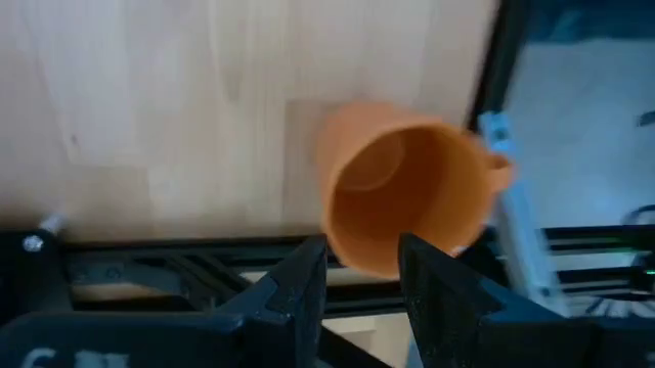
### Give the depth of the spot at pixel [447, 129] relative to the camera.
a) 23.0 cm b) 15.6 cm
b)

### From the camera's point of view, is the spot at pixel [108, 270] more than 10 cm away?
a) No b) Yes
b)

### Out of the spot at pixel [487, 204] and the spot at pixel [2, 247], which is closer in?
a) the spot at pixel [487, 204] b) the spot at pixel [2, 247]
a)

